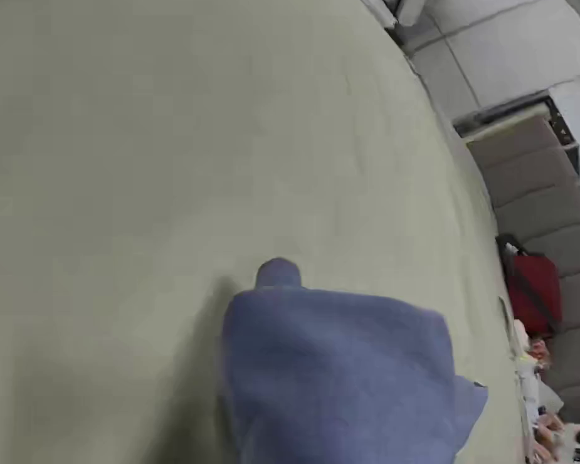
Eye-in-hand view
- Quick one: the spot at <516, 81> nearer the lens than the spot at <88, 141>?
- no
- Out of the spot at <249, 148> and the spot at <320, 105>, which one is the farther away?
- the spot at <320, 105>
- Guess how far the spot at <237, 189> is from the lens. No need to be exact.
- approx. 0.19 metres
